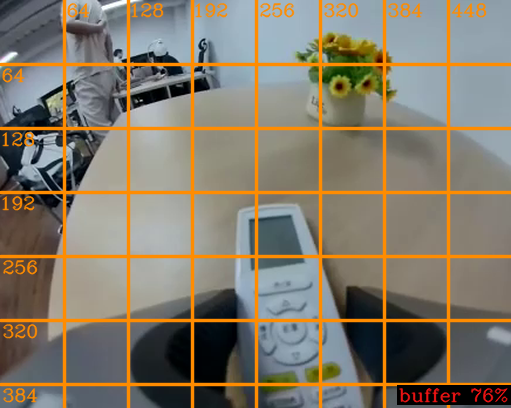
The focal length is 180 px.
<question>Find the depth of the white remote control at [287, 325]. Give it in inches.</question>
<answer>2.8 inches</answer>
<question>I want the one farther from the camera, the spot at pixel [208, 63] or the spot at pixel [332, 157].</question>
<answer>the spot at pixel [208, 63]</answer>
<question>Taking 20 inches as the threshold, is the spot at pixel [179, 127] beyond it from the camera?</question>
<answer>no</answer>
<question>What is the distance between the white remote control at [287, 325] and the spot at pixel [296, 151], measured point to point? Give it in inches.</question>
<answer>7.8 inches</answer>
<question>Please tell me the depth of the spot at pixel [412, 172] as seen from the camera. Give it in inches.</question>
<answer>6.7 inches</answer>
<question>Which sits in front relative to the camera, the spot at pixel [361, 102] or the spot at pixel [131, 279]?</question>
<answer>the spot at pixel [131, 279]</answer>
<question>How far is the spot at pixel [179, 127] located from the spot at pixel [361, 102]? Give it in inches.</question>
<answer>14.3 inches</answer>
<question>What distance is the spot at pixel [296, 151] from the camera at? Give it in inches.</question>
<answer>8.6 inches</answer>
